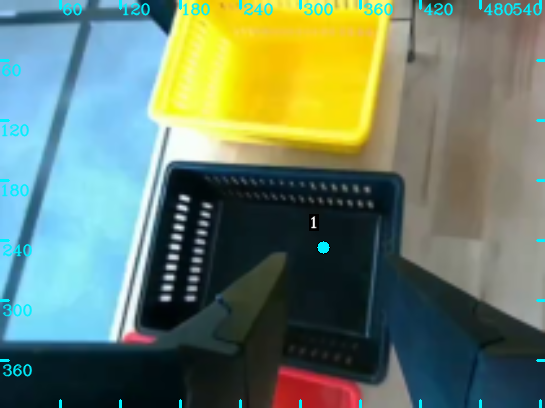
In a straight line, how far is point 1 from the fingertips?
approx. 7.5 inches
